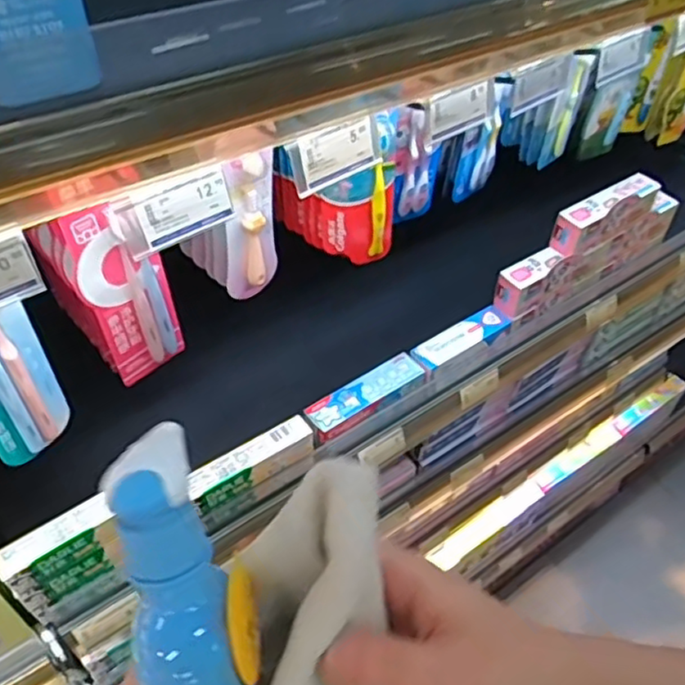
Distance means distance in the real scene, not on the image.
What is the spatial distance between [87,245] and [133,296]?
0.257 feet

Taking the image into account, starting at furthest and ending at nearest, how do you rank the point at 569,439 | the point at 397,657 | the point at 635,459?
the point at 635,459
the point at 569,439
the point at 397,657

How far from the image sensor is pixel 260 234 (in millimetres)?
724

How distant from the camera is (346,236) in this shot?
2.568 feet

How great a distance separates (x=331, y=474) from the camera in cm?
23.3

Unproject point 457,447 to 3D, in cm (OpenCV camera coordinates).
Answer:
(17.0, 15.6, 95.8)

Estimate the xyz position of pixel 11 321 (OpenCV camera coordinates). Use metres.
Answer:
(-0.259, -0.016, 0.527)

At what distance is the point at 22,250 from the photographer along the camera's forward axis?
0.410 m

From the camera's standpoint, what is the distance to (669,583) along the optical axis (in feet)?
5.664

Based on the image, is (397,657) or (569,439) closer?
(397,657)

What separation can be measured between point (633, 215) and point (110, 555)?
0.768 meters

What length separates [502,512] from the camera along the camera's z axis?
129.7 centimetres

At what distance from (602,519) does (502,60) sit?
1.493m

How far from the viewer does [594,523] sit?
1.780m

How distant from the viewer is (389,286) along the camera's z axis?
35.86 inches

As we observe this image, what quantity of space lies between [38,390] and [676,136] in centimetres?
103.1

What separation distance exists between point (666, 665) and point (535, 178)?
2.620ft

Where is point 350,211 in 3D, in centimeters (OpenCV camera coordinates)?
(1.0, -14.8, 76.2)

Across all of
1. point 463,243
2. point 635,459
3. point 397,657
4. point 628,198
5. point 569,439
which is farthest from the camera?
point 635,459

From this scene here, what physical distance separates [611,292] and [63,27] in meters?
0.862

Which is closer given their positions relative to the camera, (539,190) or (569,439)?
(539,190)

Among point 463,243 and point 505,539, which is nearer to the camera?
point 463,243

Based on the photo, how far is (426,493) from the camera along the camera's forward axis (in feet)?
3.162
